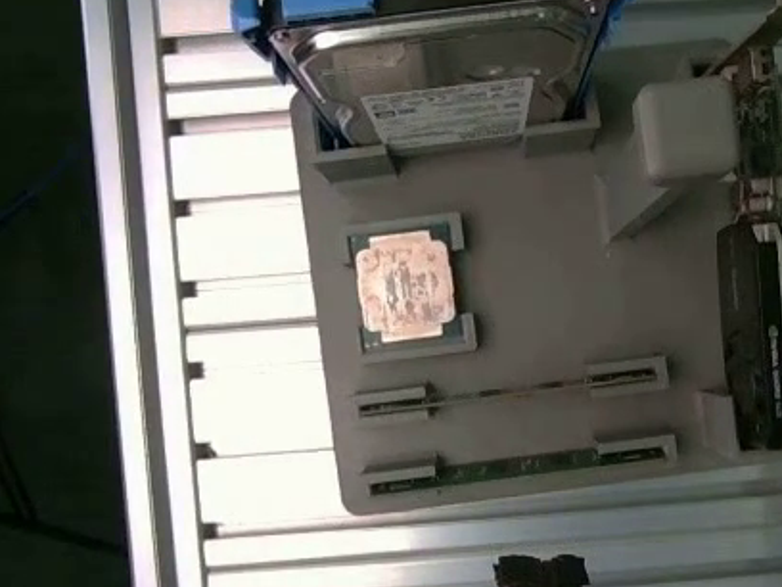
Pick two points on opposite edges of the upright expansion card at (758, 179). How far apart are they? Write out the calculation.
Real span ≈ 17.1 cm
Edge pixels: (739, 441), (771, 11)
Span in the image = sqrt((771 - 739)^2 + (441 - 11)^2) = 431 px
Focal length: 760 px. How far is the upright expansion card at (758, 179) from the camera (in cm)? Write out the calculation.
Distance from the camera = focal length * real span / span in the image = 760 * 17.1 / 431 = 30.2 cm
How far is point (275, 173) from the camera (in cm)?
36.6
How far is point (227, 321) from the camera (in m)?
0.369
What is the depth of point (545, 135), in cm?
32.8
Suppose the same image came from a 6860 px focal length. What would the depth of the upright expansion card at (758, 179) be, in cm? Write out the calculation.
Distance from the camera = focal length * real span / span in the image = 6860 * 17.1 / 431 = 272.2 cm
